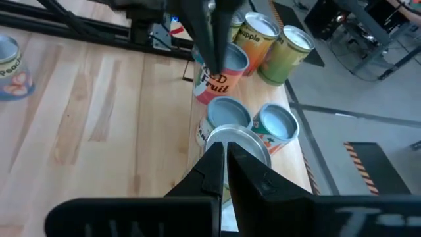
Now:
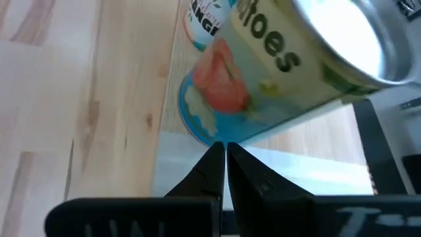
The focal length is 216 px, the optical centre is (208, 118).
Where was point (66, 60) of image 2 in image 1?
[119, 149]
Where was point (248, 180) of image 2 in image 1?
on the gripper
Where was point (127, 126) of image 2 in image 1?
[158, 191]
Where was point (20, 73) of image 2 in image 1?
[93, 160]
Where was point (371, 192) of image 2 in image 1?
hidden
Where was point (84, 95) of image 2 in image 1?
[131, 171]
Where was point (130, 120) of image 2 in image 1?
[160, 186]
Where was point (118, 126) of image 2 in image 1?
[153, 191]
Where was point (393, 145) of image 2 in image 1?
[414, 190]
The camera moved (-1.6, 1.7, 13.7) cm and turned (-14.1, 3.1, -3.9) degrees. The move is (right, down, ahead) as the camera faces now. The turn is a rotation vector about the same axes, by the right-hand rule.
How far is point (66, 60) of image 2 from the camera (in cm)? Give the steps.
Same point in image 1: (119, 149)
Lens distortion: small
With the camera's turn undone = (119, 149) rotated by (14.1, -3.1, 3.9) degrees = (105, 89)
Parallax in x = 105 - 66 = 39 px
Pixels from centre = 105 - 208 = -103 px
Depth = (focal length * move right - pixels from centre * move ahead) / parallax = (216 * (-1.6) - (-103) * 13.7) / 39 = (-345.6 - (-1411.1)) / 39 = 1065.5 / 39 = 27.3 cm
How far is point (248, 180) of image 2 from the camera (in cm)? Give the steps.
Same point in image 1: it moves with the camera, so can't triangulate
Estimated depth ~ 6.9 cm
